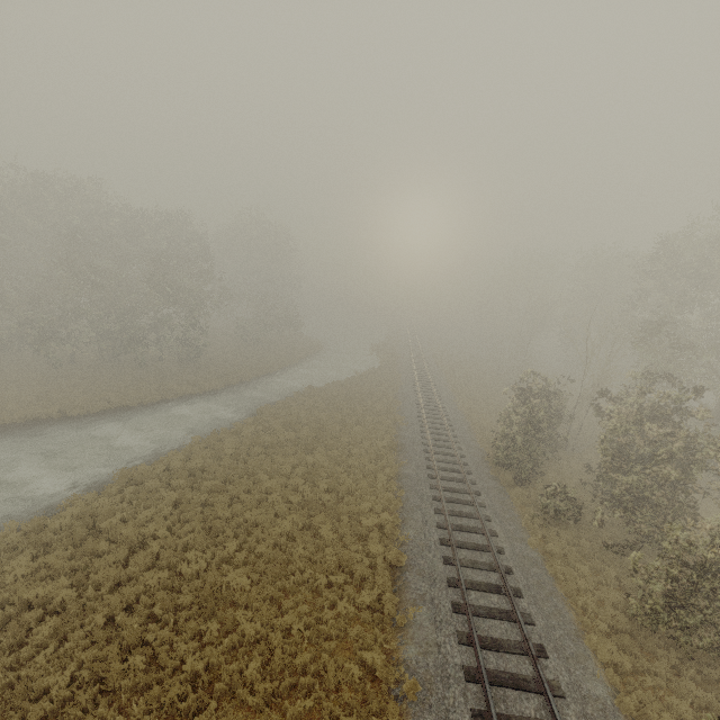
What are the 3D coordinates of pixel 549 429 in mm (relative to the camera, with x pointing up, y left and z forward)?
(-4099, -11231, 21328)

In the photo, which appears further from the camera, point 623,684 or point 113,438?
point 113,438

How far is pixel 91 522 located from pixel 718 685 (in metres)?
21.3

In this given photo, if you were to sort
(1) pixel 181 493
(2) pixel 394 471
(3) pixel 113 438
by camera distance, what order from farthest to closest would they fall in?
(3) pixel 113 438
(2) pixel 394 471
(1) pixel 181 493

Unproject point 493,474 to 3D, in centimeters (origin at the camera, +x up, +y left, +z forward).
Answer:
(-650, -759, 2048)

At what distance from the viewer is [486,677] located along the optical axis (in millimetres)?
9172

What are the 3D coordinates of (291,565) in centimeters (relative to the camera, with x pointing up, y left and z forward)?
(-736, 244, 1290)

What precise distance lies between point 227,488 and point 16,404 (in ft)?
56.3

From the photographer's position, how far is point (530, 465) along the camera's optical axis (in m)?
19.6

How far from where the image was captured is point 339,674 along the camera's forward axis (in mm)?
9398

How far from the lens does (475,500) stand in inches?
668

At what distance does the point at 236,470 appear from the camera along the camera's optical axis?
18.4m

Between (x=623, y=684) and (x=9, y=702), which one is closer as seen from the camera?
(x=9, y=702)

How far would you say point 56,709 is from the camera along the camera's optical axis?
835 centimetres

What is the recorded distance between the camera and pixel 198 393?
30.1 meters

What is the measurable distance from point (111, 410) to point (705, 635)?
102ft

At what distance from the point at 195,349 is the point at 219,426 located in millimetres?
14846

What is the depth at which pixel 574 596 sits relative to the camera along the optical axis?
12633 mm

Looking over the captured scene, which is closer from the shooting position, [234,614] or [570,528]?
[234,614]

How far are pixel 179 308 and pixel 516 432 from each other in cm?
3160

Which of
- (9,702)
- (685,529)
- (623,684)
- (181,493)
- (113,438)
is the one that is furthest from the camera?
(113,438)

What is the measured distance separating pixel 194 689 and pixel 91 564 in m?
5.60
